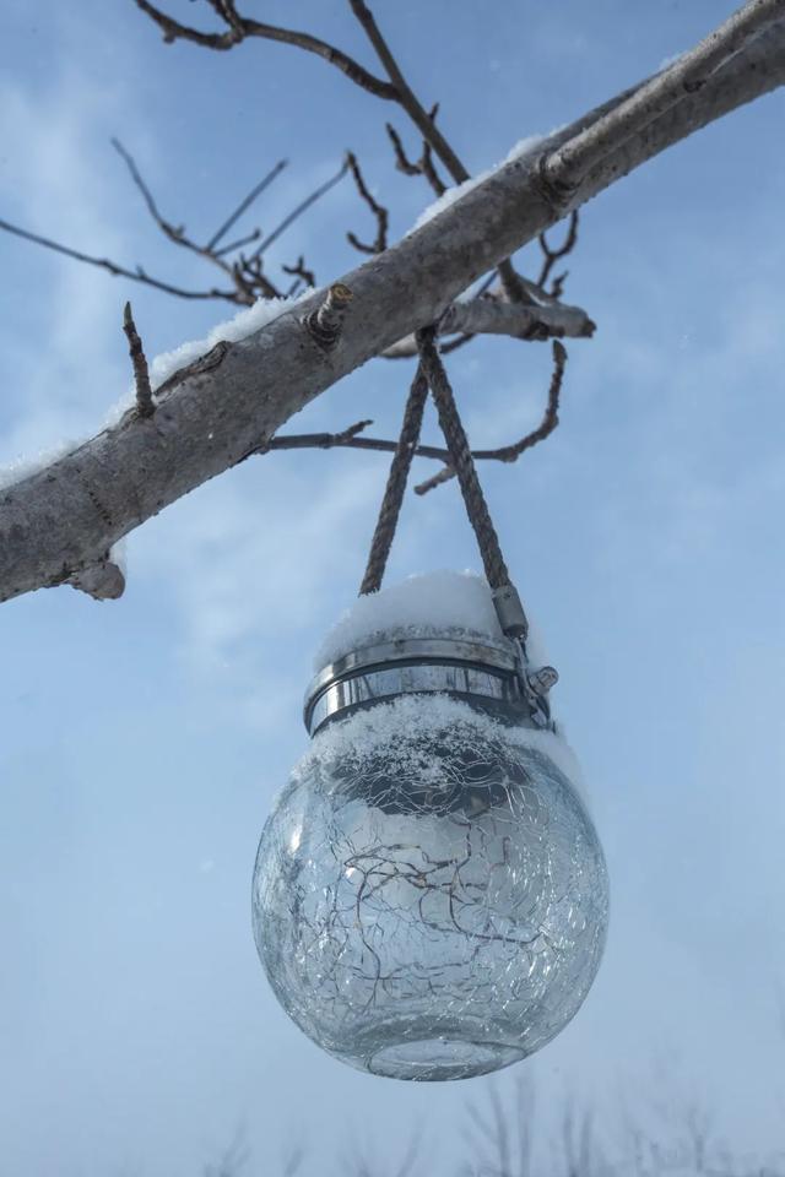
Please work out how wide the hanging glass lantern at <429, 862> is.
It measures about 99 mm.

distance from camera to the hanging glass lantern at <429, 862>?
It's roughly 490 mm from the lens.

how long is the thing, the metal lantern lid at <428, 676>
I'd guess 75 mm.

